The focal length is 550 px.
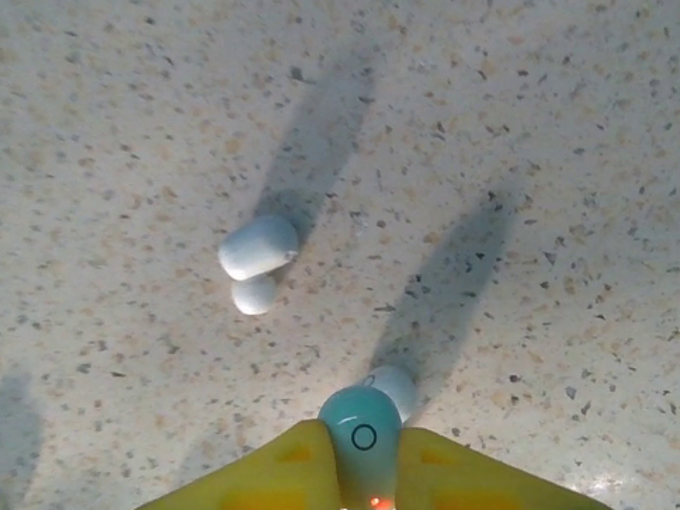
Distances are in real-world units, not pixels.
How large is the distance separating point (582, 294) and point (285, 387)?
0.084 meters

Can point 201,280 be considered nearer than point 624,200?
No

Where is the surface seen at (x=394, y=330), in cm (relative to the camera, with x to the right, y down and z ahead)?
(1.5, 2.0, 14.8)

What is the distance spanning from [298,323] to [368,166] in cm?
4.8

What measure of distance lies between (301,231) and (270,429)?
58 millimetres

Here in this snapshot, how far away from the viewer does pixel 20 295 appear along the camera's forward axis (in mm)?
178

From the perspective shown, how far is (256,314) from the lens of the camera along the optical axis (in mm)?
150

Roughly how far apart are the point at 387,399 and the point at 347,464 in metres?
0.013

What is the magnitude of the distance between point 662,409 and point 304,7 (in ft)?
0.458

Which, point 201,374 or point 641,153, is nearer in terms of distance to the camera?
point 641,153

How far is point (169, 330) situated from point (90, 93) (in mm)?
75

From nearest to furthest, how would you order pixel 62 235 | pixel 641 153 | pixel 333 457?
1. pixel 333 457
2. pixel 641 153
3. pixel 62 235

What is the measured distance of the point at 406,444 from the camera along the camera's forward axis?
8.3 centimetres

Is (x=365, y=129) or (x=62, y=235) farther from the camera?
(x=62, y=235)

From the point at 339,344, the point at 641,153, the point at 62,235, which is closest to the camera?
the point at 641,153

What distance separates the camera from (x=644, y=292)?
132mm

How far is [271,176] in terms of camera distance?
15.5cm

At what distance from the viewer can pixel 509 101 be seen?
5.43 inches

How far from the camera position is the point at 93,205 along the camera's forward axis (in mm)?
169

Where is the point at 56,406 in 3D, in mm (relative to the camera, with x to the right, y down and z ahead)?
(-89, 48, 176)

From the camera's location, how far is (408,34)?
143 millimetres

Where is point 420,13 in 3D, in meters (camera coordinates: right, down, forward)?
(0.021, -0.063, 0.142)

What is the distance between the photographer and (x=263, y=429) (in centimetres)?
15.9
